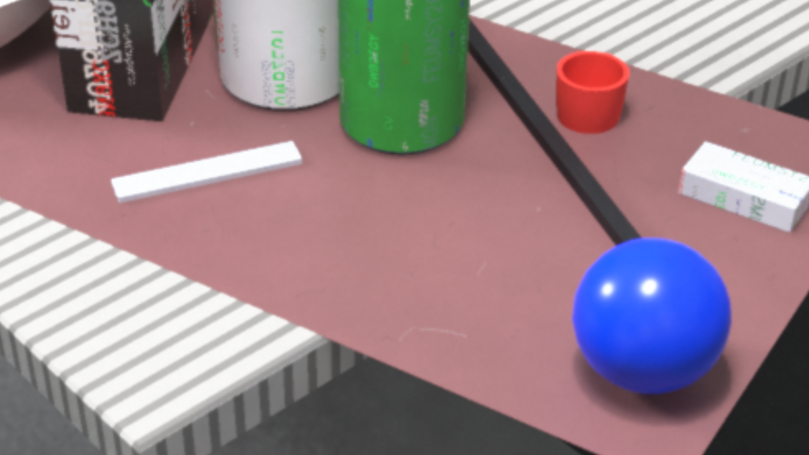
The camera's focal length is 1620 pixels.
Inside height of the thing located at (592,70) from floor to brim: 2.5 centimetres
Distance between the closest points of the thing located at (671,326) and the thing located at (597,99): 14.4 centimetres
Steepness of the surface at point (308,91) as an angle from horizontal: 90°
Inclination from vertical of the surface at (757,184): 88°
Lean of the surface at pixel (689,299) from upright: 51°
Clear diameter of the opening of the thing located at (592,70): 3.2 centimetres
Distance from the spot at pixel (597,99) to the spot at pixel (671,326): 20.7 centimetres
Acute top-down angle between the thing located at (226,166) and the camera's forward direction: 69°
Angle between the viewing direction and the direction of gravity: 51°
